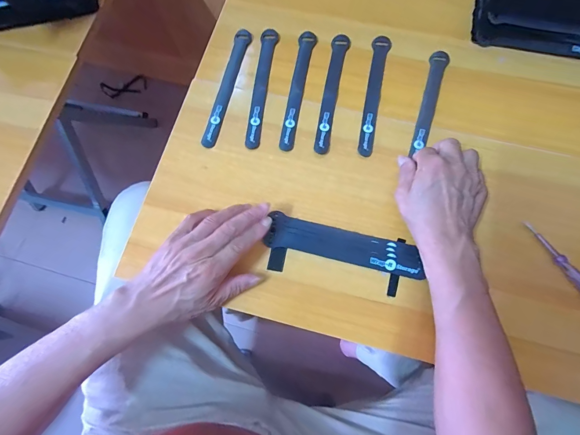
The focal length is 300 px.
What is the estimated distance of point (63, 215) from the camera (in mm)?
961

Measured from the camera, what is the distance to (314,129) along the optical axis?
16.62 inches

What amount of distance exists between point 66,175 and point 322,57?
87.3 centimetres

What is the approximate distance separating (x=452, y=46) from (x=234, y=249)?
1.444 ft

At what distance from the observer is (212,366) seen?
0.422 m

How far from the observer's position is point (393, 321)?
352 mm

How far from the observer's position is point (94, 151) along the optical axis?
3.300ft

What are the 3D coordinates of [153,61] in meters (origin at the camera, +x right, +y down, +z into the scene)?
(-0.476, -0.542, 1.058)

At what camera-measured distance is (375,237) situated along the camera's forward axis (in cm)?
37.8

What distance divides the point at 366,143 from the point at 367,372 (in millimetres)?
572

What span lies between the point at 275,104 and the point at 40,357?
39.5cm

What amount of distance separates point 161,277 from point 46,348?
12.1 cm

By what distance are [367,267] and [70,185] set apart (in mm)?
989

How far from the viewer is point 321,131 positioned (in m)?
0.420

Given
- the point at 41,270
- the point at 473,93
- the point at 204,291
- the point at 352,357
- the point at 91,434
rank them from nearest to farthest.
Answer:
1. the point at 204,291
2. the point at 91,434
3. the point at 473,93
4. the point at 352,357
5. the point at 41,270

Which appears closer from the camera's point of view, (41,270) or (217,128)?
(217,128)

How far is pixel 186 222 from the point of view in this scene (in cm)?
35.5

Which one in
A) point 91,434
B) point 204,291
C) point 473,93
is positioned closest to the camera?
point 204,291

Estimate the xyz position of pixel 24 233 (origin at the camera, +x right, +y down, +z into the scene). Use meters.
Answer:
(-0.783, 0.047, 0.898)

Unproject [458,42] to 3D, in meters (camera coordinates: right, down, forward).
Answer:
(0.256, -0.264, 0.460)

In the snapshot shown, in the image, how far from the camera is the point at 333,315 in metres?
0.355

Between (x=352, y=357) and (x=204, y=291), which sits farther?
(x=352, y=357)
